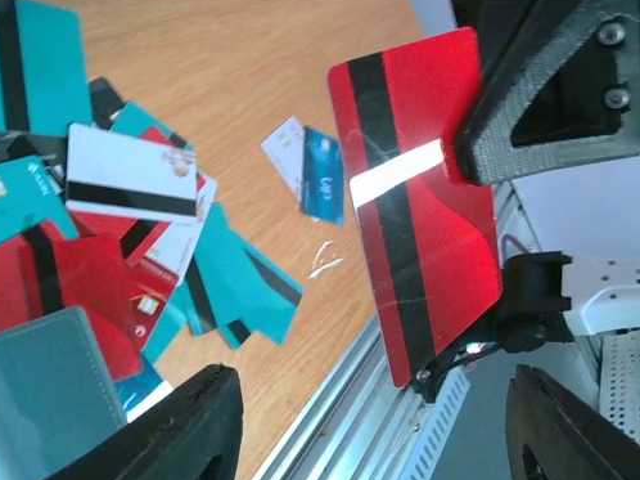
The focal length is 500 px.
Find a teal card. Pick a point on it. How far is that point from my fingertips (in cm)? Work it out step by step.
Where the fingertips would meet: at (373, 392), depth: about 9.5 cm
Teal card: at (9, 197), depth: about 26.8 cm
Ahead = object depth - fingertip depth = 26.8 - 9.5 = 17.3 cm
Right of the fingertips: about -19.5 cm
Down from the fingertips: about -4.3 cm
Total distance = sqrt(ahead^2 + right^2 + down^2) = sqrt(17.3^2 + (-19.5)^2 + (-4.3)^2) = 26.4 cm
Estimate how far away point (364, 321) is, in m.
0.48
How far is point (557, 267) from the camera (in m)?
0.48
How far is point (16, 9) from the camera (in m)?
0.29
